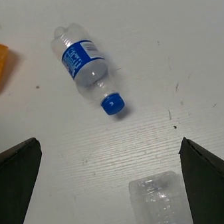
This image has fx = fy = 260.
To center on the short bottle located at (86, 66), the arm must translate left.
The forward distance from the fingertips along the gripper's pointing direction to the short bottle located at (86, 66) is 0.205 m.
